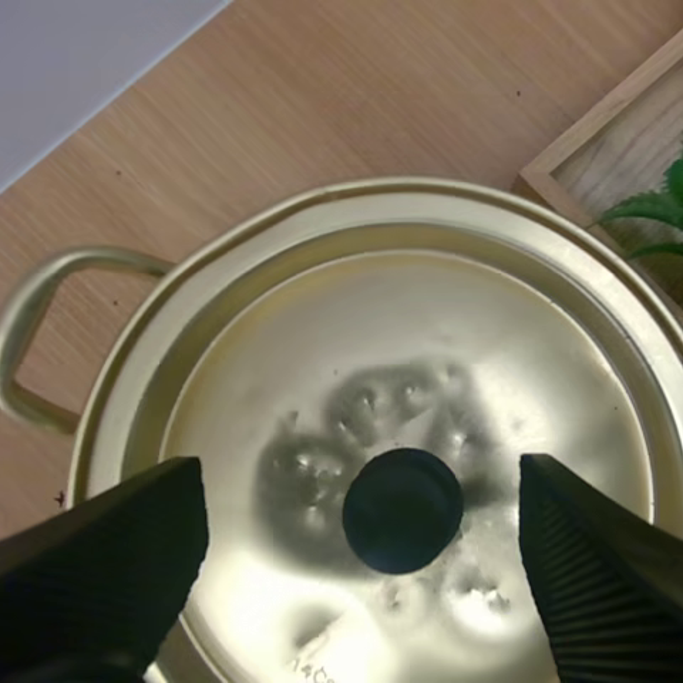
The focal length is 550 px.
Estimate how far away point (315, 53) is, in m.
0.238
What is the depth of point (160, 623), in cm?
9.6
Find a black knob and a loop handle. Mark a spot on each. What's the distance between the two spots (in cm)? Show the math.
Black knob: at (404, 508), depth ≈ 11.8 cm
Loop handle: at (24, 327), depth ≈ 13.6 cm
Difference across the image ≈ 10.2 cm
Depth difference = 13.6 - 11.8 = 1.8 cm
Total distance = √(difference across the image² + depth difference²) = √(10.2² + 1.8²) = 10.4 cm
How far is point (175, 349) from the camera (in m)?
0.147
